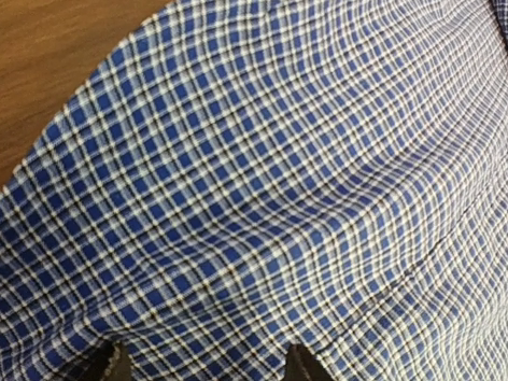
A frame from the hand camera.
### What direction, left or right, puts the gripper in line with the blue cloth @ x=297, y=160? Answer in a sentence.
The side of the gripper that the blue cloth @ x=297, y=160 is on is the right.

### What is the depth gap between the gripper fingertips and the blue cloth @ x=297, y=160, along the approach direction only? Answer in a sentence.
Along the tool axis, the blue cloth @ x=297, y=160 sits beyond the tool tip by 42 mm.

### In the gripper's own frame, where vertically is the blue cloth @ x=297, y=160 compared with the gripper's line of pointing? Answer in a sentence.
Seen from the wrist camera, the blue cloth @ x=297, y=160 sits off the gripper axis vertically, at 44 mm up.

